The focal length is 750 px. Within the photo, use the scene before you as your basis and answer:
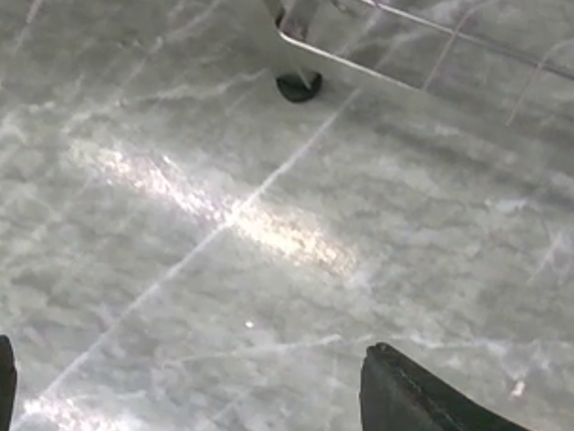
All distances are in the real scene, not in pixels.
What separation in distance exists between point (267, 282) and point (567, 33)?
0.184 metres

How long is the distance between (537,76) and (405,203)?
8.4 cm

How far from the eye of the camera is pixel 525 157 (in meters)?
0.360

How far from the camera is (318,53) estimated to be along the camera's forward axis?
0.318 metres

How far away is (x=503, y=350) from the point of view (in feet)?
1.126

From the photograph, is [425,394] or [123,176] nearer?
[425,394]

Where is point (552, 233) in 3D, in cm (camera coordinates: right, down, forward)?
(11.9, 0.9, 35.0)

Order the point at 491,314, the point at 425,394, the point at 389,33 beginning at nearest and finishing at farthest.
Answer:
the point at 425,394, the point at 491,314, the point at 389,33

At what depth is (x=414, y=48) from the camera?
38.5cm

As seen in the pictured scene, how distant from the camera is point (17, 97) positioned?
1.442 ft

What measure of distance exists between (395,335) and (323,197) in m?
0.077

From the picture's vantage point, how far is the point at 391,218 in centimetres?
36.9

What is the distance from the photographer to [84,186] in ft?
1.361

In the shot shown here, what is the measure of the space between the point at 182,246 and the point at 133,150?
64mm

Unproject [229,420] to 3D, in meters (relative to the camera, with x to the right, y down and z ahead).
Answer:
(-0.029, 0.103, 0.365)

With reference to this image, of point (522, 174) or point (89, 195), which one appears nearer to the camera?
point (522, 174)

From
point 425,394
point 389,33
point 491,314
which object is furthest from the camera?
point 389,33

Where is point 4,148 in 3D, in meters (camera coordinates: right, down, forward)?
(-0.169, -0.040, 0.434)

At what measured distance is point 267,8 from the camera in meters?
0.308

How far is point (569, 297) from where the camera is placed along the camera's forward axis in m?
0.342

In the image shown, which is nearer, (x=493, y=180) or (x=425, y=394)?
(x=425, y=394)

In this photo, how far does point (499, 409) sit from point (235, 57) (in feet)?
0.733

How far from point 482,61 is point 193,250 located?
0.171 metres
